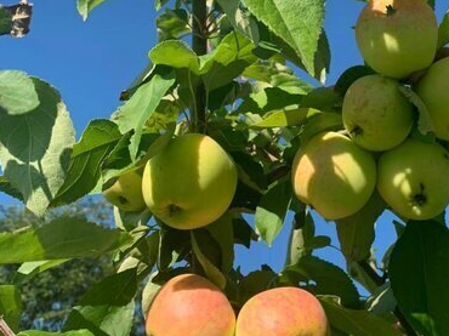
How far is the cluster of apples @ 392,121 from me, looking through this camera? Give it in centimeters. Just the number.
73.9
